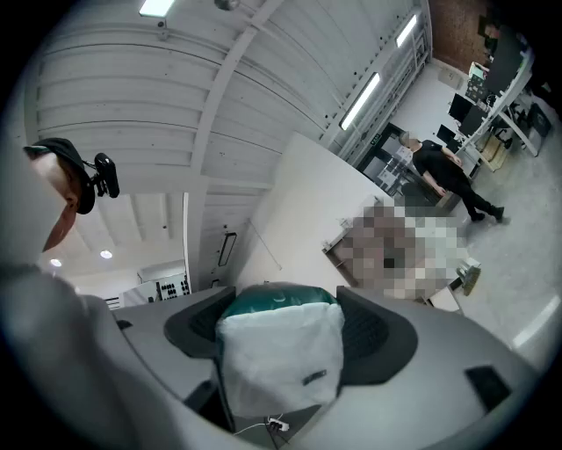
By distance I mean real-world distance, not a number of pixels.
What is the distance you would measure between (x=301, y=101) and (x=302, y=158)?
88.2cm

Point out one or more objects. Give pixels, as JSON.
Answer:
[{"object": "pack", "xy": [279, 349]}]

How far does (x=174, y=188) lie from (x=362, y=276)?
2392 mm

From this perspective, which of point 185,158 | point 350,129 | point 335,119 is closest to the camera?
point 185,158

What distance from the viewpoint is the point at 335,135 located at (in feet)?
6.878

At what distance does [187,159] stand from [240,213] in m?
1.416

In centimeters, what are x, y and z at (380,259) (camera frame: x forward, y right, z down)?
(117.9, 102.1, 37.4)

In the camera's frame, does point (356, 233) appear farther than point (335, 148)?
No

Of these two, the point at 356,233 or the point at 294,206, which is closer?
the point at 356,233

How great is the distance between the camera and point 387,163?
291.7 centimetres

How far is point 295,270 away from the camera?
81.15 inches

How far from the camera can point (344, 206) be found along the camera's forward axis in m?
1.434

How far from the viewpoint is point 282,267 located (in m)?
2.276

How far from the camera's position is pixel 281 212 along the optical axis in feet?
7.140

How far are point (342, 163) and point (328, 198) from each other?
44.6 centimetres

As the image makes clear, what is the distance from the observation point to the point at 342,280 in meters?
1.507

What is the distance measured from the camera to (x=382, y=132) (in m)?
2.808

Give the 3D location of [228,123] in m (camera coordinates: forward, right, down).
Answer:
(1.307, -0.648, -1.206)
